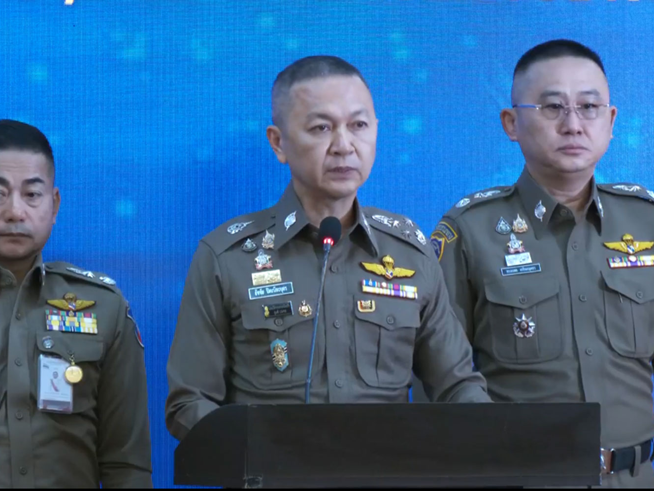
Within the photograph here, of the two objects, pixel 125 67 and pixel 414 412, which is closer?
pixel 414 412

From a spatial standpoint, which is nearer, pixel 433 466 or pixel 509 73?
pixel 433 466

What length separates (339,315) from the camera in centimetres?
568

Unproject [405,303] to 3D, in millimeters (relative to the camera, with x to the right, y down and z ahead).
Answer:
(221, 163, 5758)

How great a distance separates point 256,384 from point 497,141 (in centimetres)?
199

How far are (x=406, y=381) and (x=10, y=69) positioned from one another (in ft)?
7.04

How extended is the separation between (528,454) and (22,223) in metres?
2.47

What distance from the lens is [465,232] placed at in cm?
639

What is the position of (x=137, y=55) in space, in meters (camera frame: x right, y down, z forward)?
(-0.66, -0.66, 7.12)

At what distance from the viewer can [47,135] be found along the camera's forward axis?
7040mm

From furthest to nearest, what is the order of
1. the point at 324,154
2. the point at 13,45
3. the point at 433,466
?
the point at 13,45, the point at 324,154, the point at 433,466

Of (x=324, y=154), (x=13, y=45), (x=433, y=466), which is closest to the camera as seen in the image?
(x=433, y=466)

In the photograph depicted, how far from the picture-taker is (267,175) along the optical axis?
7121 mm

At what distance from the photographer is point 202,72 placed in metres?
7.13

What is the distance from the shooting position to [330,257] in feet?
19.0

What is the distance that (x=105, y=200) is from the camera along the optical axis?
7052 mm

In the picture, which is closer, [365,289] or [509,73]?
[365,289]

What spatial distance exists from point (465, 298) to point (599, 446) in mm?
2227

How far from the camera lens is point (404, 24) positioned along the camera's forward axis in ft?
23.7

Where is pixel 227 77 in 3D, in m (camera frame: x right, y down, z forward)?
(-0.35, -0.59, 7.14)

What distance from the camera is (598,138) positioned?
6292 mm

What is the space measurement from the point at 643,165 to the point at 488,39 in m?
0.71

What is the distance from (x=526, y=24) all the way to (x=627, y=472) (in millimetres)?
1952
